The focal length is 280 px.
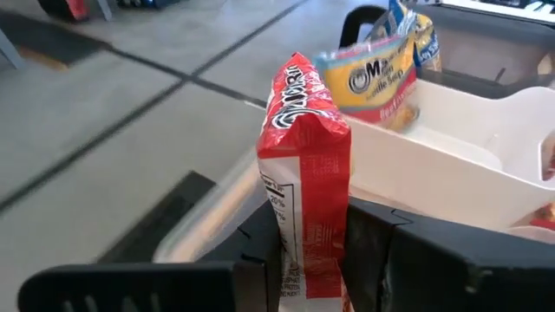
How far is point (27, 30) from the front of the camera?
7.545 ft

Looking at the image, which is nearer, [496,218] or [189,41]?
[496,218]

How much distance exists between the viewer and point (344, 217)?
0.08 m

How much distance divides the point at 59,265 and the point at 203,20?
2223 millimetres

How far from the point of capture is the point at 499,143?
293mm

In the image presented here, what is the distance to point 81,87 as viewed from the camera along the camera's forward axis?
1770 mm

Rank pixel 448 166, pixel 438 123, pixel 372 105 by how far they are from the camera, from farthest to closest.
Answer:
pixel 438 123, pixel 372 105, pixel 448 166

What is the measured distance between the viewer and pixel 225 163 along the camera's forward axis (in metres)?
1.36

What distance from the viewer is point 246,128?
5.037ft

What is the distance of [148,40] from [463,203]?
254.2 cm

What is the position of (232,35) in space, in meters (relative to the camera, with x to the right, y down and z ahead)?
(-0.396, -1.032, 2.325)

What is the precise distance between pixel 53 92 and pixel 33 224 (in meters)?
1.00

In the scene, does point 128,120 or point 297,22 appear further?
point 297,22

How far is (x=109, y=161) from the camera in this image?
1.36m

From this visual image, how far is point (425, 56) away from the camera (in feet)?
1.15

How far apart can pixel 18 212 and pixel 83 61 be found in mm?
1279

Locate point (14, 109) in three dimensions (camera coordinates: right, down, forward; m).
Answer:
(-1.540, -0.287, 1.606)

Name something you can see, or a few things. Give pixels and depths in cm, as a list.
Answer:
- red packet [305, 187]: 7.7 cm
